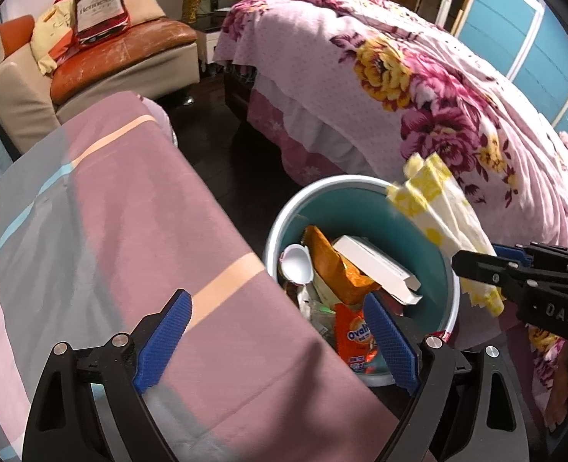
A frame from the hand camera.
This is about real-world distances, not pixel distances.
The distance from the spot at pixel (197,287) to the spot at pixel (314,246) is 7.9 inches.
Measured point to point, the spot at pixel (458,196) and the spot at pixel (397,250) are 8.0 inches apart.
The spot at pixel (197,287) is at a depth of 5.5 inches.
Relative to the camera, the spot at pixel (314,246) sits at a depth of 12.4 inches.
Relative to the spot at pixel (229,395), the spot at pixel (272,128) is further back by 17.9 inches.
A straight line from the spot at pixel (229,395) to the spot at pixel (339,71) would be 16.8 inches long.
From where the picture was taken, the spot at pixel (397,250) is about 12.7 inches away.
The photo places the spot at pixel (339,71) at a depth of 12.3 inches.
